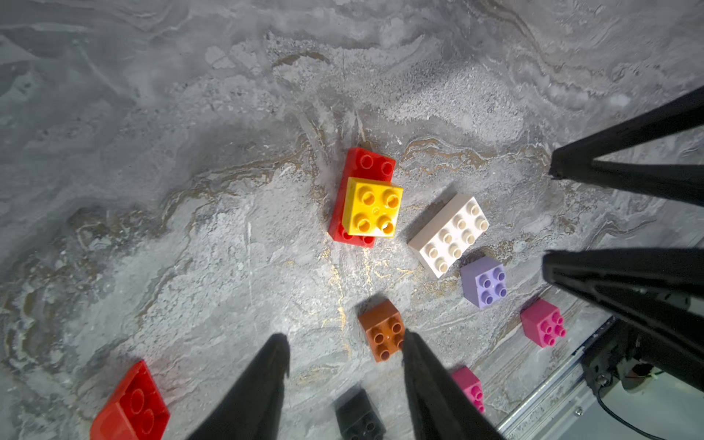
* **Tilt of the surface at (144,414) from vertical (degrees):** 4
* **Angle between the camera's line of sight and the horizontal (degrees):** 68
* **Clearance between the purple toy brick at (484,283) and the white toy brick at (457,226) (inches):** 1.2
